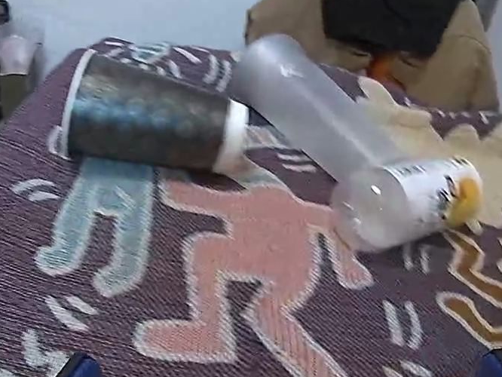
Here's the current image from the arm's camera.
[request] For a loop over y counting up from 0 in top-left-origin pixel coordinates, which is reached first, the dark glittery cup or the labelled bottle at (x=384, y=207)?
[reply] The dark glittery cup.
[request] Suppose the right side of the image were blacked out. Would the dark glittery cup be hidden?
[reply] No.
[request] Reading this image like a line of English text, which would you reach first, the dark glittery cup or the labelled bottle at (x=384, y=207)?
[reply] The dark glittery cup.
